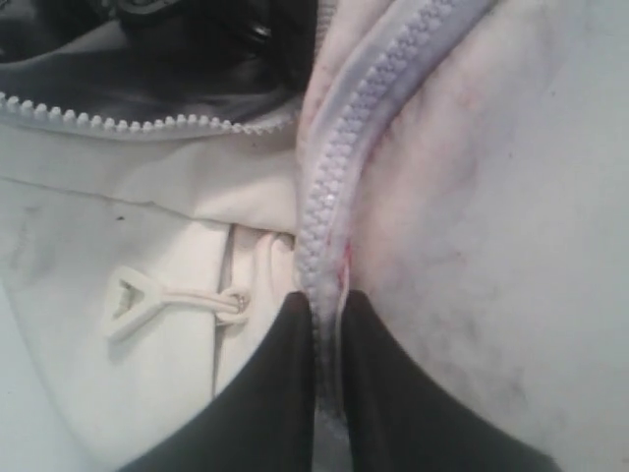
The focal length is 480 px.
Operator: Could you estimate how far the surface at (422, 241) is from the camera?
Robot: It's about 127 mm away.
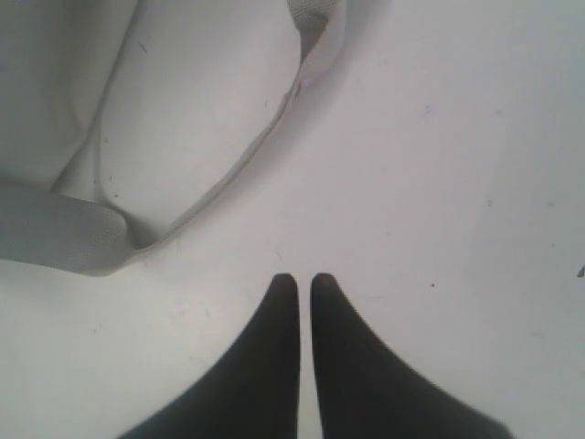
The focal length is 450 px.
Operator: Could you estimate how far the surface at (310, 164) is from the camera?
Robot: It's about 195 mm away.
